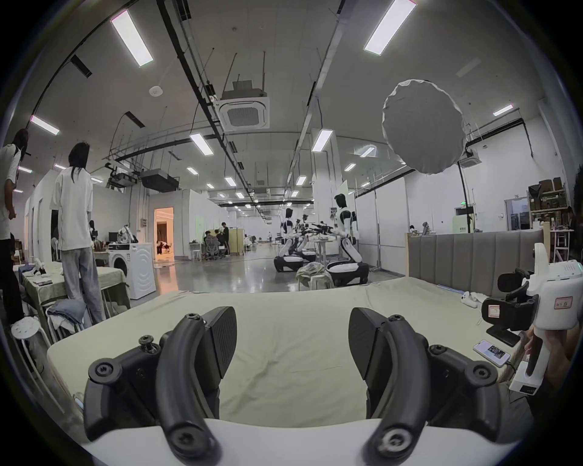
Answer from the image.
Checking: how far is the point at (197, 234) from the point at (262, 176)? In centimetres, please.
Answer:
Around 460.6cm, point to point.
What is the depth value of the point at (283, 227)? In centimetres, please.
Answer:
417.8cm or so.
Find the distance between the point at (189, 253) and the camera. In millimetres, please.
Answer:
Roughly 6467mm from the viewpoint.
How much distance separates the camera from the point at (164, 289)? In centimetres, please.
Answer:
The point at (164, 289) sits about 248.2cm away.
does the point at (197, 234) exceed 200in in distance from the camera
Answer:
Yes.
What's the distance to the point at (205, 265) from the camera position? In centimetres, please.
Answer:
Estimated at 540.1cm.
